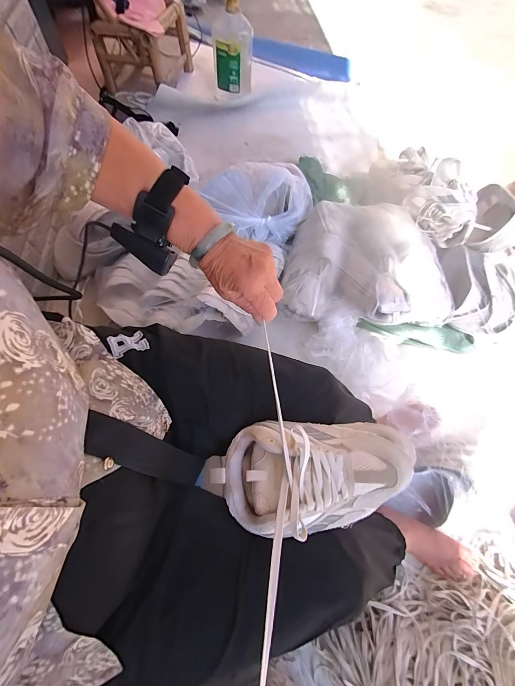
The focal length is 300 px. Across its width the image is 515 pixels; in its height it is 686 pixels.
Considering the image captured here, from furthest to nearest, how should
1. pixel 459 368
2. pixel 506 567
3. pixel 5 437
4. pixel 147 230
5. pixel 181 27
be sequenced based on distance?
1. pixel 181 27
2. pixel 459 368
3. pixel 506 567
4. pixel 147 230
5. pixel 5 437

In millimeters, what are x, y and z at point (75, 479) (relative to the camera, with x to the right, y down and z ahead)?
(-109, 82, 181)

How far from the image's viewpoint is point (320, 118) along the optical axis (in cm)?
145.6

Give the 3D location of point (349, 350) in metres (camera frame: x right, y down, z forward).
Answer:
(0.255, 0.020, 0.840)

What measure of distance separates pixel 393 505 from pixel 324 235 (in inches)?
26.82

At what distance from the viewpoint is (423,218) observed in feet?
2.90

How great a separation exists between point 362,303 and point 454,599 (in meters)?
0.65

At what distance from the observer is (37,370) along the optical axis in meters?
0.18

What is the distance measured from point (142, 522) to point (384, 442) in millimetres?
287

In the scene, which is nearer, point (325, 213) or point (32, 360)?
point (32, 360)

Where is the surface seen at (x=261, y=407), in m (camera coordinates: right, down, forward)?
(0.005, 0.085, 0.396)

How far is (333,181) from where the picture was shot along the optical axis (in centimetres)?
113.4

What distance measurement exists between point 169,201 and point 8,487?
0.847ft

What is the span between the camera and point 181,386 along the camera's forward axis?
0.35 m

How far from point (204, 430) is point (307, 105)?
1724 millimetres

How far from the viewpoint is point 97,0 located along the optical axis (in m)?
1.14

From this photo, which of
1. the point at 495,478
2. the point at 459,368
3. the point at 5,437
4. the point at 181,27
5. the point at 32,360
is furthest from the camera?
the point at 181,27

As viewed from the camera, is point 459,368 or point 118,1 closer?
point 459,368

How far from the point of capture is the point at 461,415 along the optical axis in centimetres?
90.0

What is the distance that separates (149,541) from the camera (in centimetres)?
27.6

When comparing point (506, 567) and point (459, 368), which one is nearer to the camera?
point (506, 567)

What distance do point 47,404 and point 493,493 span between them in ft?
3.27

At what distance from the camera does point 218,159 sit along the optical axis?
1312 mm
